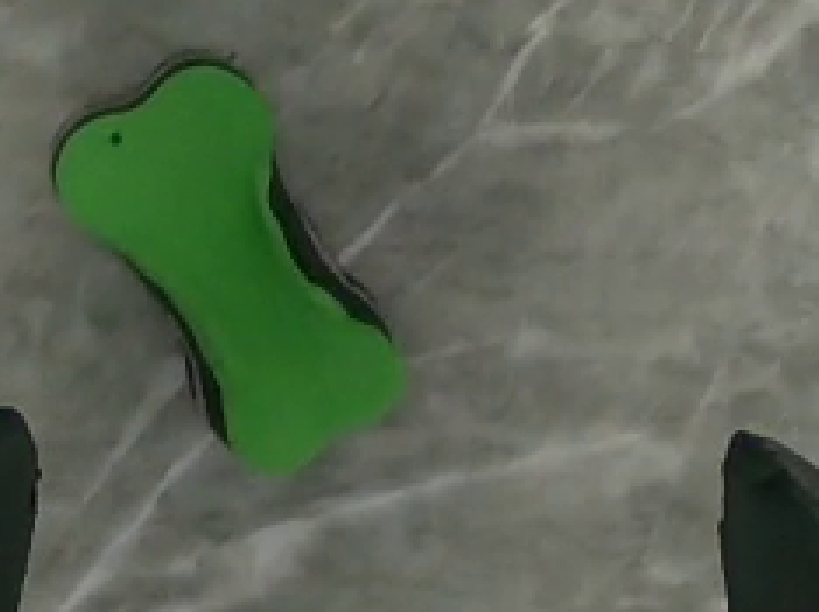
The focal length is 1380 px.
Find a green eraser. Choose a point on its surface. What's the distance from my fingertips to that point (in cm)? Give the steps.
Where the fingertips would meet: at (374, 458), depth ≈ 14.9 cm
Green eraser: at (166, 173), depth ≈ 23.0 cm
Forward = object depth − fingertip depth = 23.0 − 14.9 = 8.1 cm
Right of the fingertips ≈ -3.8 cm
Down from the fingertips ≈ -3.8 cm
Distance = √(forward² + right² + down²) = √(8.1² + (-3.8)² + (-3.8)²) = 9.7 cm
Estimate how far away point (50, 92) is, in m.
0.239
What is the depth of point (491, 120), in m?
0.265
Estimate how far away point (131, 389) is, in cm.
26.0
